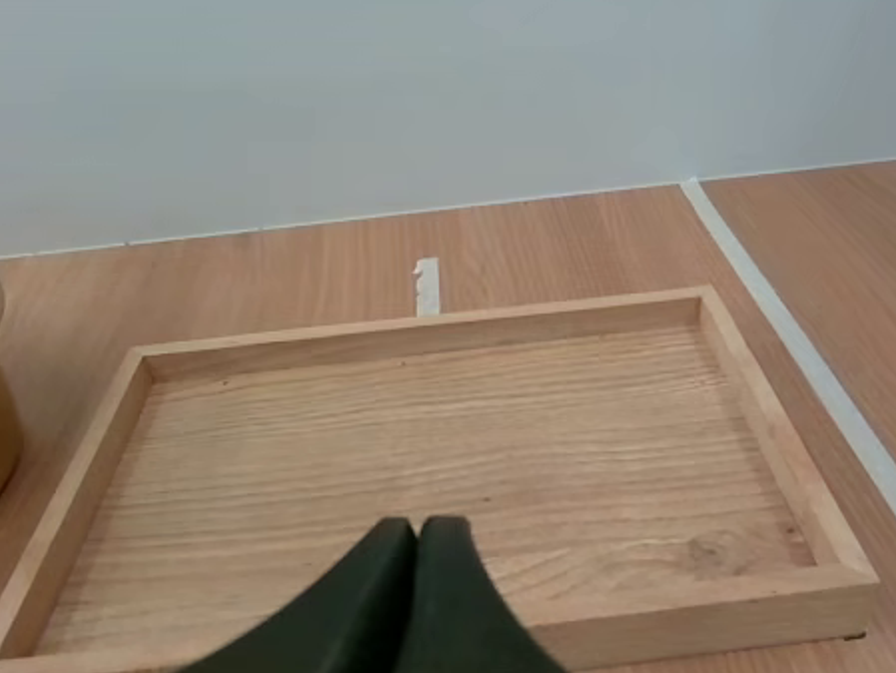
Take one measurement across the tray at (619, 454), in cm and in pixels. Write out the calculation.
True size ≈ 25.8 cm
Opposite edges: (31, 542), (809, 459)
Size in the image = √((809 - 31)² + (542 - 459)²) = 782 px
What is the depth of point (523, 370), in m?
0.330
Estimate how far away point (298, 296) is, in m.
0.408
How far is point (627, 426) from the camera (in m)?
0.298
